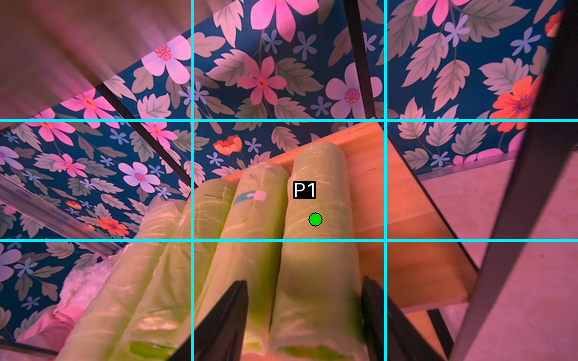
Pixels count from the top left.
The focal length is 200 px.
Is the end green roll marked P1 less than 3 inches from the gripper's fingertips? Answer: Yep
